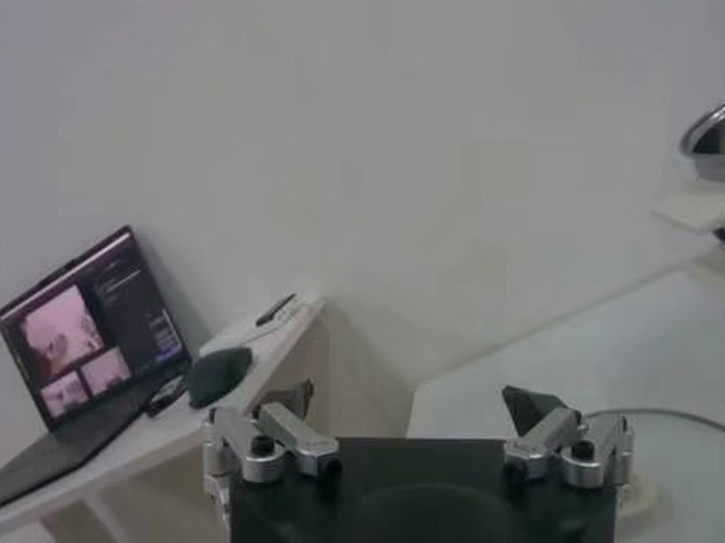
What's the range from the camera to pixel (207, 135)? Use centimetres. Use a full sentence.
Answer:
Looking through the camera, pixel (207, 135) is about 74.2 centimetres away.
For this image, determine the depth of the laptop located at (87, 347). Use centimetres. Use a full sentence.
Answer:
Relative to the camera, the laptop located at (87, 347) sits at a depth of 86.8 centimetres.
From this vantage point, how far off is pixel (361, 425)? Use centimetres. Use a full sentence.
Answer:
From the viewpoint of this photo, pixel (361, 425) is 82.5 centimetres away.
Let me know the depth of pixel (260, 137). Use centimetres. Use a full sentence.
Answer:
The distance from the camera to pixel (260, 137) is 72.5 centimetres.
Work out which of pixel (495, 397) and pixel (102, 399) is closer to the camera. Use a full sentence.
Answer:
Pixel (495, 397) and pixel (102, 399) differ in depth, and the closer of them is pixel (495, 397).
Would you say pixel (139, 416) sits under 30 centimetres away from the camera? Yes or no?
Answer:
No
